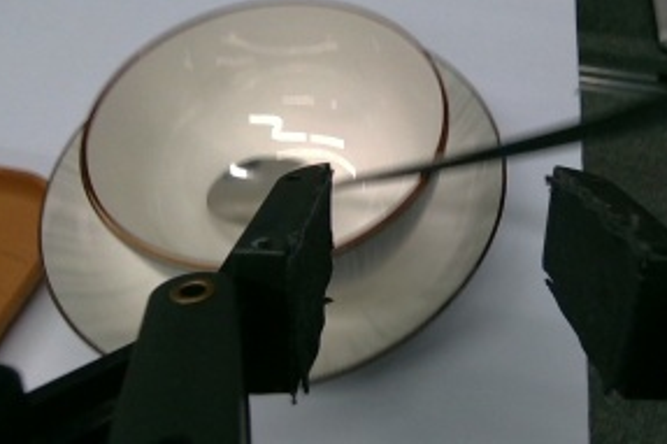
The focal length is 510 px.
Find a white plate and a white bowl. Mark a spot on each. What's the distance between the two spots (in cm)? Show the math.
White plate: pixel (403, 275), depth ≈ 18.3 cm
White bowl: pixel (293, 80), depth ≈ 20.4 cm
Gap in the image plane ≈ 8.6 cm
Depth gap = 20.4 - 18.3 = 2.1 cm
Distance = sqrt(gap in the image plane^2 + depth gap^2) = sqrt(8.6^2 + 2.1^2) = 8.9 cm
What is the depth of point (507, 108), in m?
0.262
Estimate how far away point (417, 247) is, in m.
0.191
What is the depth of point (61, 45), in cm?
30.1
